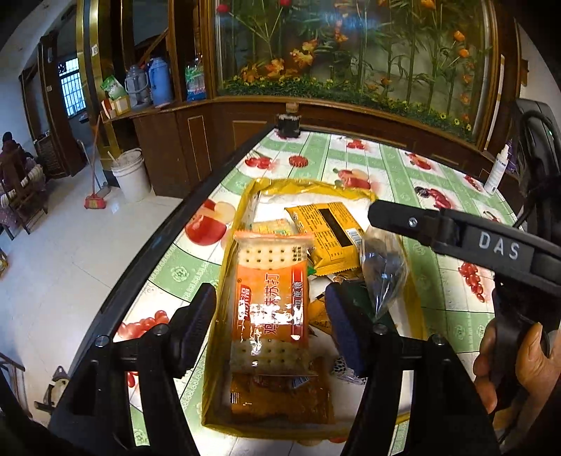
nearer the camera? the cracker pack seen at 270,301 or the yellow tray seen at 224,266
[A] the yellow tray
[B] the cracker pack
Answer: [B] the cracker pack
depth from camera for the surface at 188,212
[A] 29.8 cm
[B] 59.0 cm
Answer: [A] 29.8 cm
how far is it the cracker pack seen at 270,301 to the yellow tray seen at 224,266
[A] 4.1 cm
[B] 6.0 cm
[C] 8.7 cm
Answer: [B] 6.0 cm
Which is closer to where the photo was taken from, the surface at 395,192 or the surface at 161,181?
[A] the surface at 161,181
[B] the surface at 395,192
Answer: [B] the surface at 395,192
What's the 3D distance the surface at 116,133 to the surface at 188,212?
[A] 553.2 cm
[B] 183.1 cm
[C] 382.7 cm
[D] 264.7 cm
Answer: [B] 183.1 cm
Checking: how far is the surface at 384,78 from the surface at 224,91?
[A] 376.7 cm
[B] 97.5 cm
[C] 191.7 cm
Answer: [B] 97.5 cm
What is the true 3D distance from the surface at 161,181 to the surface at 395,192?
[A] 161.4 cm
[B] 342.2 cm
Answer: [A] 161.4 cm
